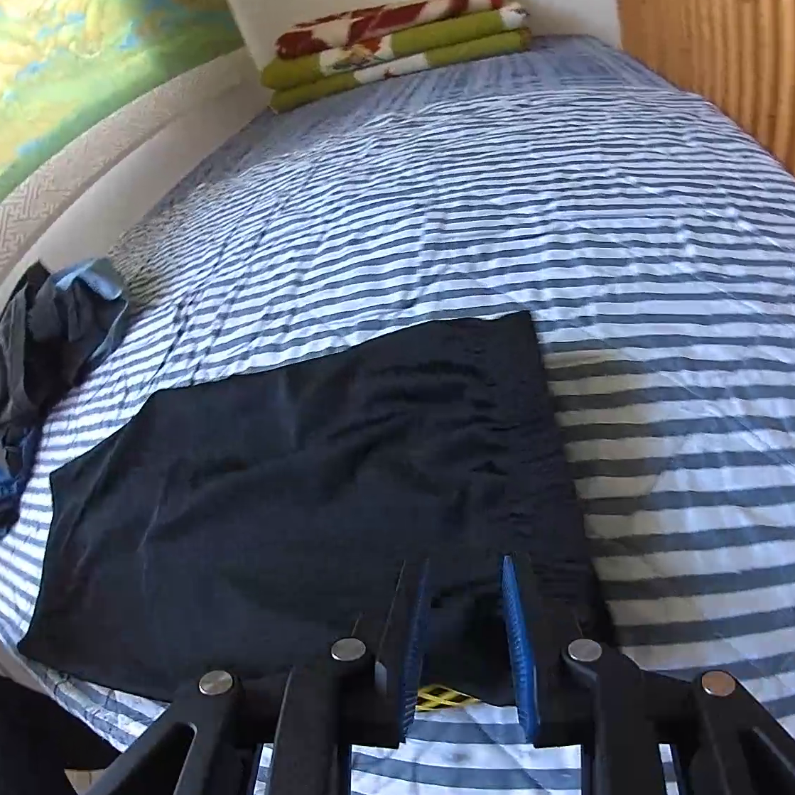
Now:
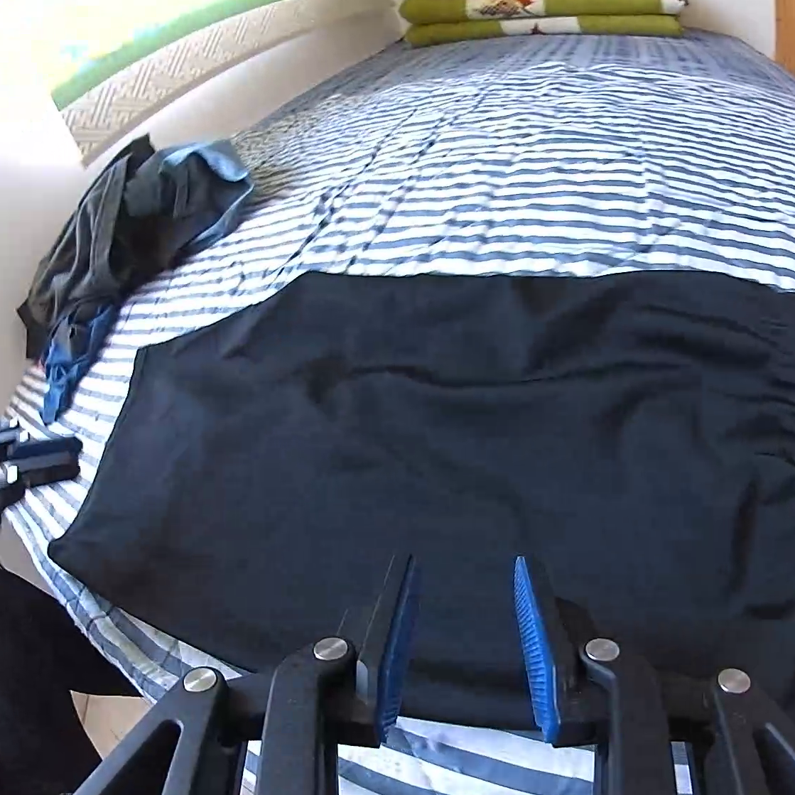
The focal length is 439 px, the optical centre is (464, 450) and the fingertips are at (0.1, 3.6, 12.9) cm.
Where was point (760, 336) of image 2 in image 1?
[465, 366]
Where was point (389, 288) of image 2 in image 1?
[210, 394]
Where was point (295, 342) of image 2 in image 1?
[153, 451]
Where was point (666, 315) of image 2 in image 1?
[393, 370]
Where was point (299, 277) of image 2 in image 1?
[153, 395]
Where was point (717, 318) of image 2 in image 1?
[431, 361]
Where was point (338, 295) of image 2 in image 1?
[178, 406]
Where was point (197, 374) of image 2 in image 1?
[93, 489]
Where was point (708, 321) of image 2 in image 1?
[425, 366]
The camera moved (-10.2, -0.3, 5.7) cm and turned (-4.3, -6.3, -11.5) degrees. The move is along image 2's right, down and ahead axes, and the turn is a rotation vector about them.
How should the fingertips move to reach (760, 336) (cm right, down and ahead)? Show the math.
Match in image 1: (465, 366)
Lens distortion: too large to triangulate
Estimated depth ≈ 18.5 cm
Right of the camera ≈ 15.5 cm
Down from the camera ≈ -5.9 cm
From the fingertips = (right, down, depth) − fingertips = (15.5, -5.9, 18.5) − (0.1, 3.6, 12.9) = (15.4, -9.5, 5.6) cm
Is that point where the fingertips would close? no
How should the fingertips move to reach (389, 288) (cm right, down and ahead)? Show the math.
Match in image 1: (210, 394)
Lens distortion: too large to triangulate
Estimated depth ≈ 26.3 cm
Right of the camera ≈ -4.8 cm
Down from the camera ≈ -10.3 cm
From the fingertips = (right, down, depth) − fingertips = (-4.8, -10.3, 26.3) − (0.1, 3.6, 12.9) = (-4.9, -13.9, 13.4) cm
Is that point where the fingertips would close? no
